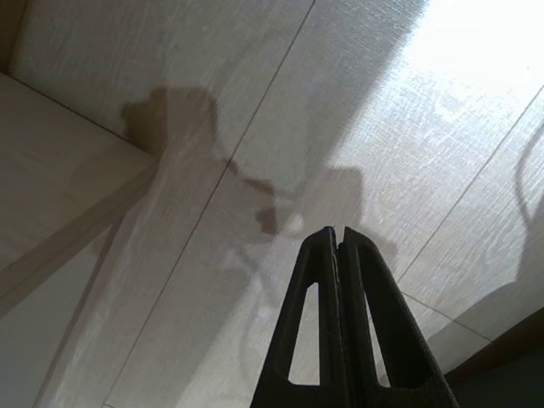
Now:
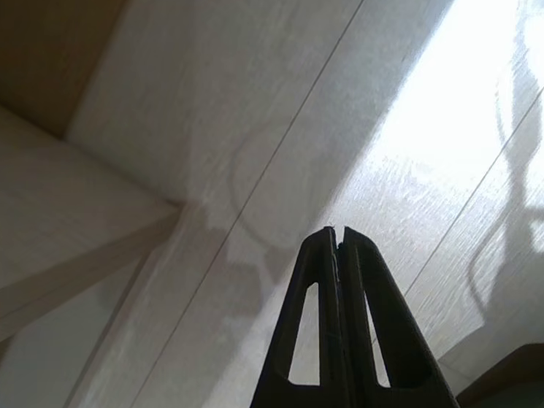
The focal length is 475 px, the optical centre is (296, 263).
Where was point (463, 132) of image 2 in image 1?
[502, 57]
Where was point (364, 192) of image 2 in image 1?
[378, 133]
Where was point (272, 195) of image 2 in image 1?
[267, 138]
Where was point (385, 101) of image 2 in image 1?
[408, 17]
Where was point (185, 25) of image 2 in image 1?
out of view
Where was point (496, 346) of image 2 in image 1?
[519, 305]
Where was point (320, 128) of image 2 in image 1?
[325, 53]
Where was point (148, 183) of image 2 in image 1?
[118, 125]
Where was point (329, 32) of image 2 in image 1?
out of view
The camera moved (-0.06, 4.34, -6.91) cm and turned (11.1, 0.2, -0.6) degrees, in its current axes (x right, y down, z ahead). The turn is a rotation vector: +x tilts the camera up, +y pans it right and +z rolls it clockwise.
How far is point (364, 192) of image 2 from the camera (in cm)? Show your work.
Same point in image 1: (378, 133)
Lens distortion: small
With the camera's turn undone = (378, 133) rotated by (-11.1, -0.2, 0.6) degrees = (374, 229)
Parallax in y = 229 - 192 = 37 px
Pixels from centre = 229 - 263 = -34 px
Depth = (focal length * move down - pixels from centre * move ahead) / parallax = (475 * 4.34 - (-34) * (-6.91)) / 37 = (2061.5 - 234.94) / 37 = 1826.56 / 37 = 49.4 cm
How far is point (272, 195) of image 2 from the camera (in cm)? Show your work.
Same point in image 1: (267, 138)
Lens distortion: small
With the camera's turn undone = (267, 138) rotated by (-11.1, -0.2, 0.6) degrees = (267, 232)
Parallax in y = 232 - 195 = 37 px
Pixels from centre = 232 - 263 = -31 px
Depth = (focal length * move down - pixels from centre * move ahead) / parallax = (475 * 4.34 - (-31) * (-6.91)) / 37 = (2061.5 - 214.21) / 37 = 1847.29 / 37 = 49.9 cm
